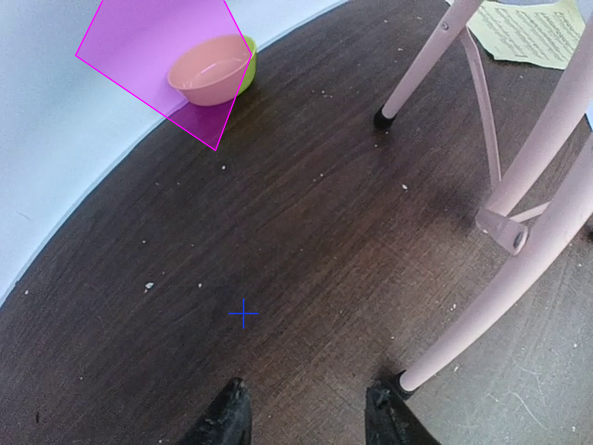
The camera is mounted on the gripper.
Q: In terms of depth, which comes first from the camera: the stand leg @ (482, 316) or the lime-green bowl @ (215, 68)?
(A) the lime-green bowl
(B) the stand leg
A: B
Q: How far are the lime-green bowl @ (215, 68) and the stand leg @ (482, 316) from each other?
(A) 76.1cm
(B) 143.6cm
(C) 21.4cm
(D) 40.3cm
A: D
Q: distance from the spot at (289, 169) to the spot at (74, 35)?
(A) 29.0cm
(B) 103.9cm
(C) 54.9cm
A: A
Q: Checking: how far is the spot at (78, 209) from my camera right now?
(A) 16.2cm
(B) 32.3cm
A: B
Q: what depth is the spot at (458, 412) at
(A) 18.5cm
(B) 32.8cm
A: A
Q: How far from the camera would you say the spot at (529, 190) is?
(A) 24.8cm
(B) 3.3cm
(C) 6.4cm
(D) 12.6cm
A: A
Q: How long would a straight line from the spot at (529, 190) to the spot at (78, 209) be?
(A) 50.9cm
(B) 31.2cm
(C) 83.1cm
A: A
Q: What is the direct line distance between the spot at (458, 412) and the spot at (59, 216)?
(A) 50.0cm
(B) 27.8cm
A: A
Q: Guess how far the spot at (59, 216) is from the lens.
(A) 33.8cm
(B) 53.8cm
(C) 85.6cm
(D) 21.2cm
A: A
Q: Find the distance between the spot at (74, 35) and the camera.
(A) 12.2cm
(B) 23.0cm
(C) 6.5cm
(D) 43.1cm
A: B
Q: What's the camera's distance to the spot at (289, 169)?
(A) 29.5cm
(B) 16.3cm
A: A
